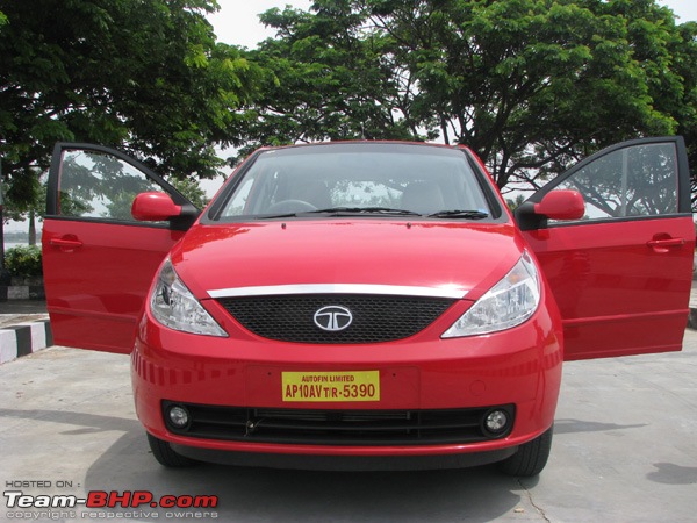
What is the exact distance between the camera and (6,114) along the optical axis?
10.9 m

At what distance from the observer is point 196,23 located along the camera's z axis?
12.7 metres

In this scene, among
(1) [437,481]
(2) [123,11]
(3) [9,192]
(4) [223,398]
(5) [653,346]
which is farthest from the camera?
(3) [9,192]

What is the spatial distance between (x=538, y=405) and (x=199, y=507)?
1.28 m

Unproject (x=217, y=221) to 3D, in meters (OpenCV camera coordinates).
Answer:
(-0.59, -0.18, 3.69)

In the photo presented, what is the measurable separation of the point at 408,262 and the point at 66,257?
2.15 meters

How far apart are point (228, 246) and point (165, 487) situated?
98 cm

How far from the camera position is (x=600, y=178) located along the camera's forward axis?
4.37 meters

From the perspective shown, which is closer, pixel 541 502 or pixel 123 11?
pixel 541 502

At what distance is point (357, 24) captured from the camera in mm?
21703

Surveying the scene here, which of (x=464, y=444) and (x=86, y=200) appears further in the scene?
(x=86, y=200)

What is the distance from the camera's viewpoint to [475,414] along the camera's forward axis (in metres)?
2.79

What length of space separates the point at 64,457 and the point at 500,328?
2.11 meters

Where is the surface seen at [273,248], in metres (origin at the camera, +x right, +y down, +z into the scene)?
(-0.28, -0.05, 3.08)

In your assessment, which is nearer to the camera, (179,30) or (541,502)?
(541,502)

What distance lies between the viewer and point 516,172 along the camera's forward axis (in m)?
26.4

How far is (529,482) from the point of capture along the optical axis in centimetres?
326

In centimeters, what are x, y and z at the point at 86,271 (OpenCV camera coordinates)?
(-135, 5, 420)

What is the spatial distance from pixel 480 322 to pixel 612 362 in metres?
4.32

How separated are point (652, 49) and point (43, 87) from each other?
1519cm

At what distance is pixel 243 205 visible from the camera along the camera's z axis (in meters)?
3.97

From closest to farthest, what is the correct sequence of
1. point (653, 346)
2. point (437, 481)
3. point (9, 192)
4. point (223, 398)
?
1. point (223, 398)
2. point (437, 481)
3. point (653, 346)
4. point (9, 192)

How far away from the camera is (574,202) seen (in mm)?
3736
